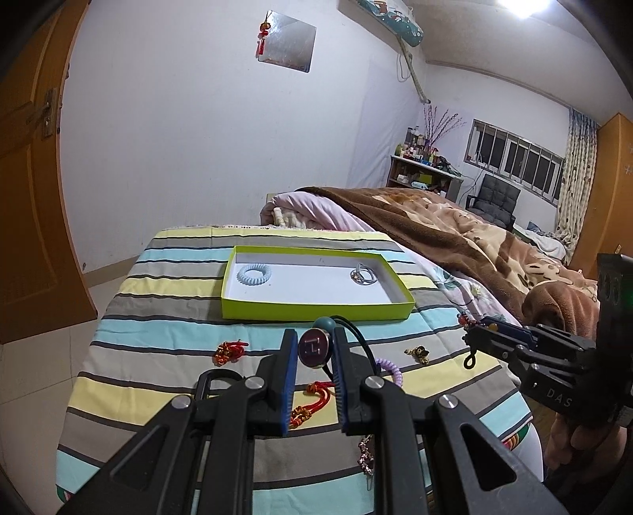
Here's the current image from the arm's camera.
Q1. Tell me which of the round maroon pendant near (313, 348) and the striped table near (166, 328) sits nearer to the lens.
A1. the round maroon pendant

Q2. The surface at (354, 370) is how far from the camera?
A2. 3.3 inches

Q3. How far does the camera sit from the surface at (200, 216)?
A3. 50.7 inches

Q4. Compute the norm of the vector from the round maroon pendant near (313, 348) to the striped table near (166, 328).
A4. 9.7 inches

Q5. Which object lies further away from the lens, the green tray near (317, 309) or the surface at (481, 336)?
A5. the green tray near (317, 309)

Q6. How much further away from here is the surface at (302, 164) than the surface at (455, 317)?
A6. 48.2 inches

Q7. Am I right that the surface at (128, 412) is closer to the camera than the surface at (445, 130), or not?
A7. yes

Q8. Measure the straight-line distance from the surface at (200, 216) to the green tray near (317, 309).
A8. 48.6 inches

